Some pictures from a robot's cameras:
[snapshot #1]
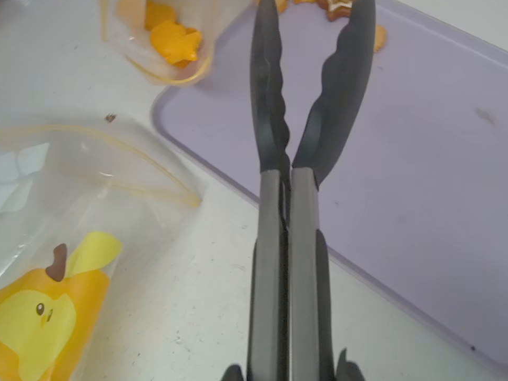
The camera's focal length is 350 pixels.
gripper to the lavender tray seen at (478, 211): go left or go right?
Should be right.
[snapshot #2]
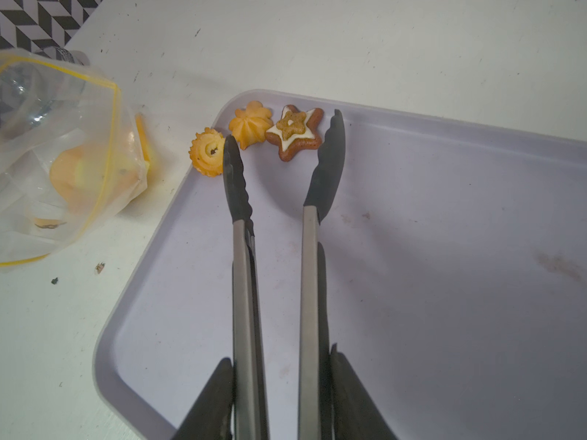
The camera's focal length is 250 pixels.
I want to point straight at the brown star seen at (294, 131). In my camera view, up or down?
Nudge it up.
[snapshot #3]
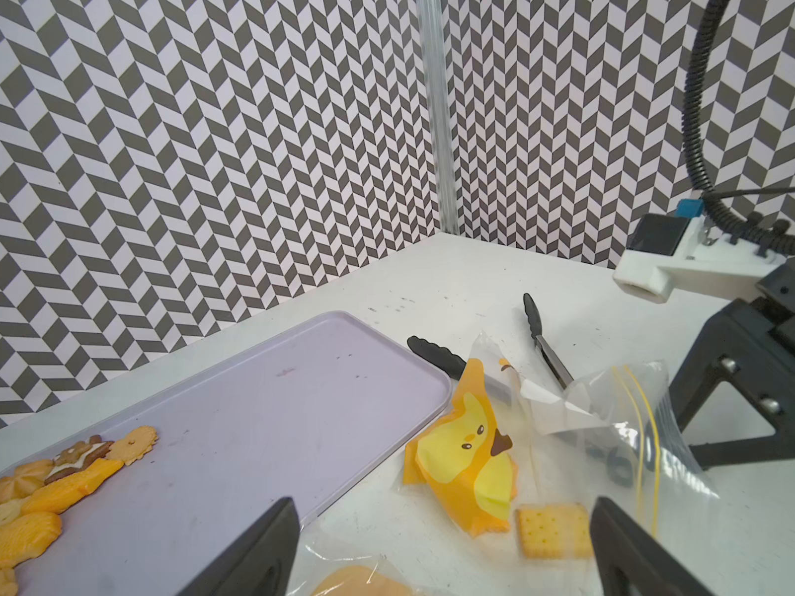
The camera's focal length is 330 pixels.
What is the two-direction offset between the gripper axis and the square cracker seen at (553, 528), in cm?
8.6 cm to the right and 13.2 cm down, roughly.
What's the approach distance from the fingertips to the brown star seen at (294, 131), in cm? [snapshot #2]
That'd be 15.8 cm.
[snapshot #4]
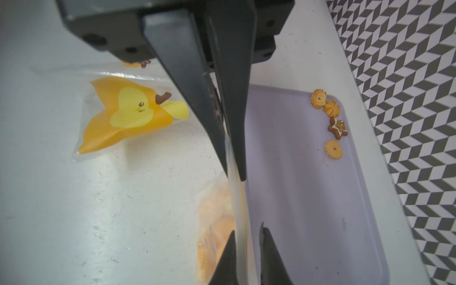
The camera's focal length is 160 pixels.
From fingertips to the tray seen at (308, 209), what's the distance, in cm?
Roughly 26.7 cm.
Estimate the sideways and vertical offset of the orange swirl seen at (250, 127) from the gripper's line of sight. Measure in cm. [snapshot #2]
1.0 cm to the left and 6.3 cm up, then it's aligned.
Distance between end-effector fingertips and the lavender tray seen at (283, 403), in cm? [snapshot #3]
The fingertips are 30.8 cm from the lavender tray seen at (283, 403).
